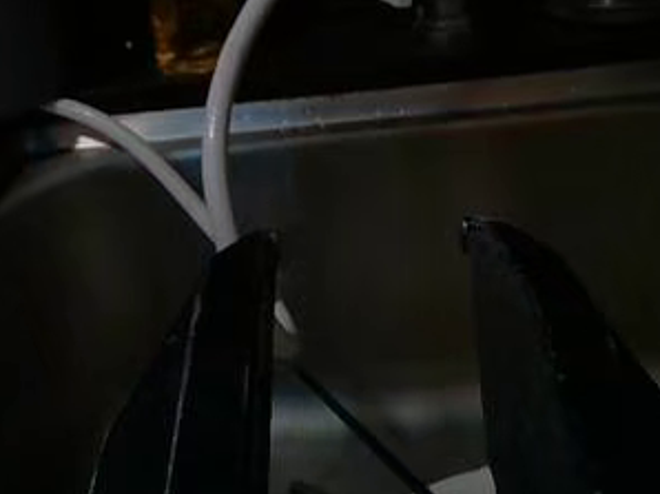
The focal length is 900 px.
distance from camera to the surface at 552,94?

About 19.8 inches from the camera.

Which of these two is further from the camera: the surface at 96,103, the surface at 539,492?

The farther one is the surface at 96,103.

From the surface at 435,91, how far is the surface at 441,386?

Estimated: 6.8 inches.

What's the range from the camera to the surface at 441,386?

The surface at 441,386 sits about 21.3 inches away.

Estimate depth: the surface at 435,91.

It's roughly 19.9 inches from the lens.

